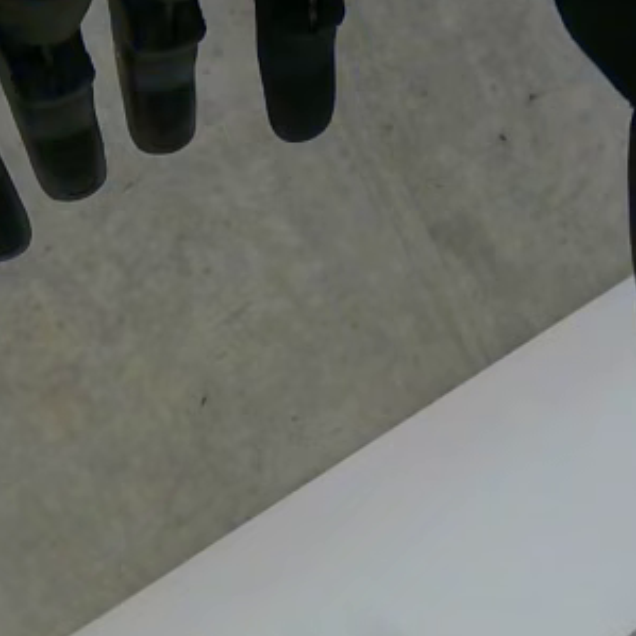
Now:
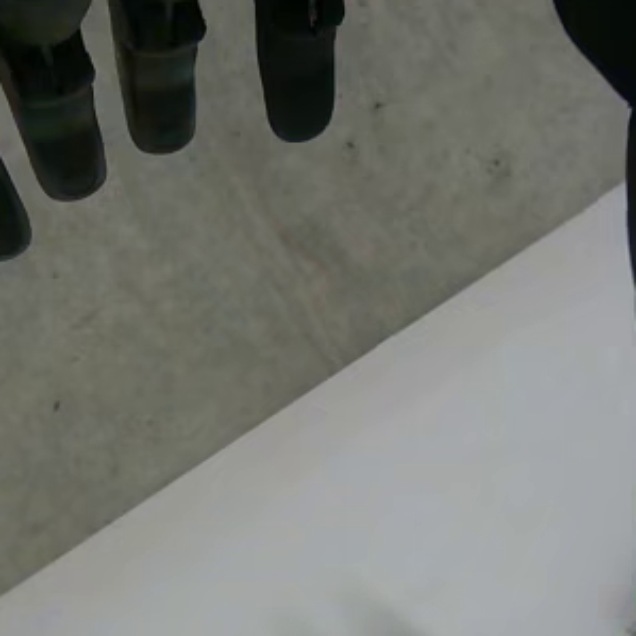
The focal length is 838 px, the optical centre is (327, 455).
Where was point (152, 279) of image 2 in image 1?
[301, 275]
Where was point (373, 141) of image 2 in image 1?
[526, 134]
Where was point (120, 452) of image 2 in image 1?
[264, 447]
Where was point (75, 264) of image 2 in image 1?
[227, 260]
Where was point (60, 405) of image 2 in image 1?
[208, 399]
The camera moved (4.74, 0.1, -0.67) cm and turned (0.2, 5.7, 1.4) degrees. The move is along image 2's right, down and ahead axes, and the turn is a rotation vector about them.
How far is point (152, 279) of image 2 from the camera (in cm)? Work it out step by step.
In image 1: (301, 275)
Lens distortion: small
With the camera's turn undone = (301, 275) rotated by (-0.2, -5.7, -1.4) degrees = (213, 278)
Shift in x = 213 - 152 = 61 px
Pixels from centre = 213 - 327 = -114 px
Depth = (focal length · move right - pixels from centre · move ahead) / shift = (838 · 4.74 - (-114) · (-0.67)) / 61 = (3972.12 - 76.38) / 61 = 3895.74 / 61 = 63.9 cm
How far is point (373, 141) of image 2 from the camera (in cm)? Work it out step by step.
In image 1: (526, 134)
Lens distortion: small
With the camera's turn undone = (526, 134) rotated by (-0.2, -5.7, -1.4) degrees = (432, 139)
Shift in x = 432 - 373 = 59 px
Pixels from centre = 432 - 327 = 105 px
Depth = (focal length · move right - pixels from centre · move ahead) / shift = (838 · 4.74 - 105 · (-0.67)) / 59 = (3972.12 - (-70.35)) / 59 = 4042.47 / 59 = 68.5 cm
